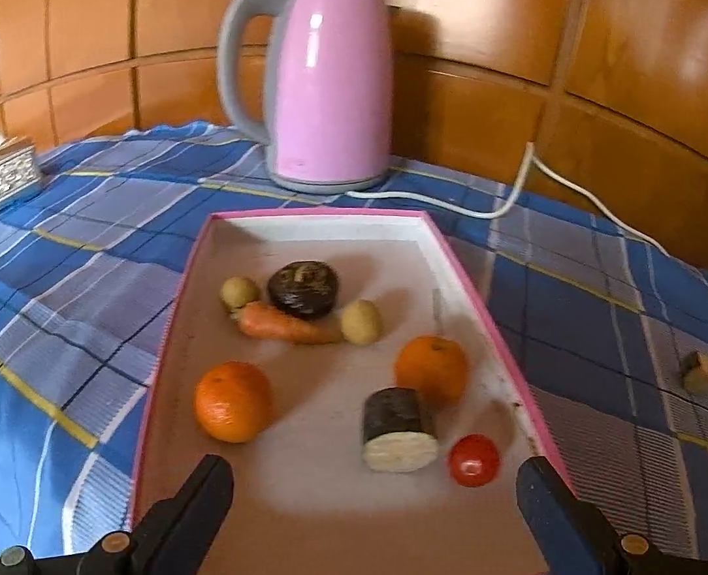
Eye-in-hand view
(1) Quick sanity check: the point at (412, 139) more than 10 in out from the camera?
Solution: Yep
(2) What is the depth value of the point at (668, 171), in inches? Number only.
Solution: 16.6
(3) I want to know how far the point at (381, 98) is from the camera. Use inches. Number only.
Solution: 15.7
